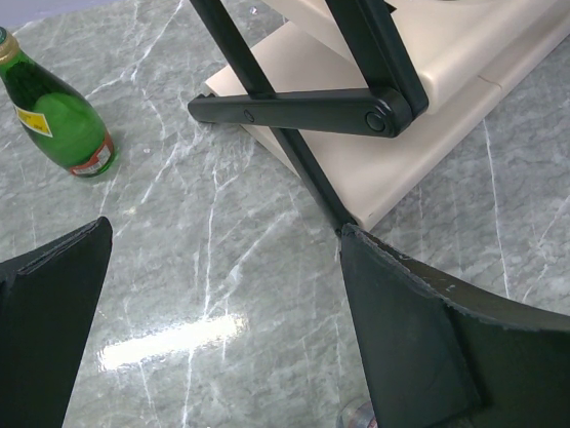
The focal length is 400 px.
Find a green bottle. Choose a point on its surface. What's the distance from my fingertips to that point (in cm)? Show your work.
Where the fingertips would meet: at (224, 232), depth: about 14.9 cm
Green bottle: at (58, 119), depth: about 37.3 cm
Forward = object depth - fingertip depth = 37.3 - 14.9 = 22.4 cm
Right of the fingertips: about -16.4 cm
Down from the fingertips: about -7.8 cm
Total distance = sqrt(forward^2 + right^2 + down^2) = sqrt(22.4^2 + (-16.4)^2 + (-7.8)^2) = 28.8 cm
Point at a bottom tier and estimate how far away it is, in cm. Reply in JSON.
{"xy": [372, 171], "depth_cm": 40.5}
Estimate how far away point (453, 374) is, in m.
0.069
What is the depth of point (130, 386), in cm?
36.0
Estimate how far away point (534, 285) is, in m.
0.369
